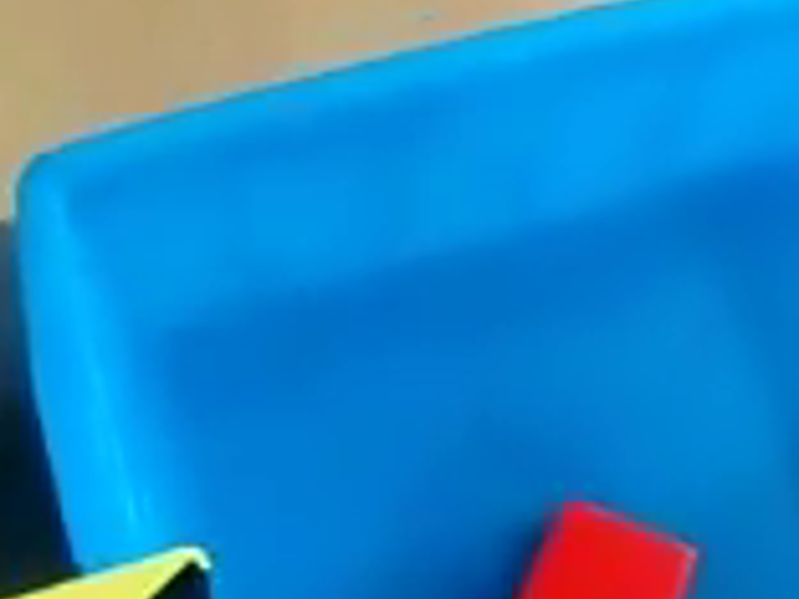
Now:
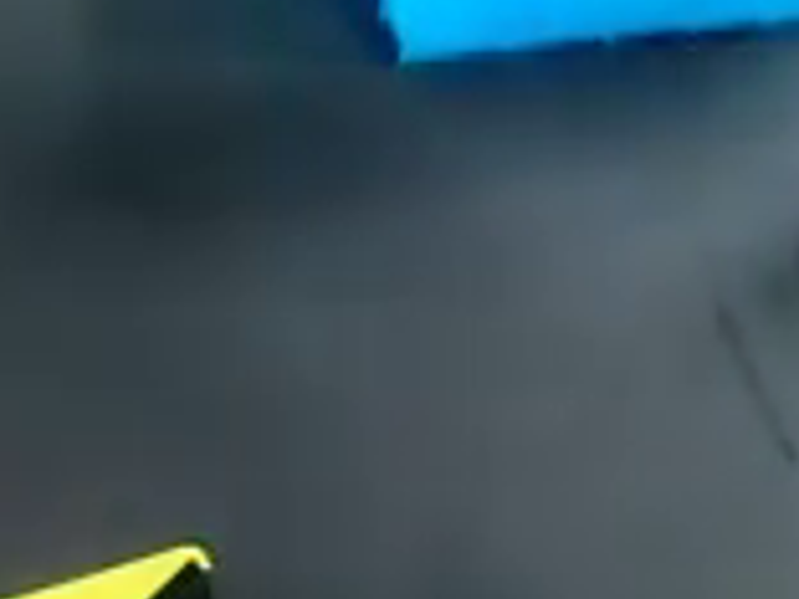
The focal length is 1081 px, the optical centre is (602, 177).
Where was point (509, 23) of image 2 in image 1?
out of view
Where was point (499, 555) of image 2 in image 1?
out of view
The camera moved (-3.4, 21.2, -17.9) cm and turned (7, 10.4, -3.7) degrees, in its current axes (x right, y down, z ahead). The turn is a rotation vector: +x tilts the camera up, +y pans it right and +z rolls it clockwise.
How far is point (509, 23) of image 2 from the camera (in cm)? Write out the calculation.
Same point in image 1: out of view, so can't triangulate
Depth by eye ≈ 32.9 cm
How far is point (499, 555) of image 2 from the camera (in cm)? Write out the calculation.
Same point in image 1: out of view, so can't triangulate
Depth by eye ≈ 24.6 cm
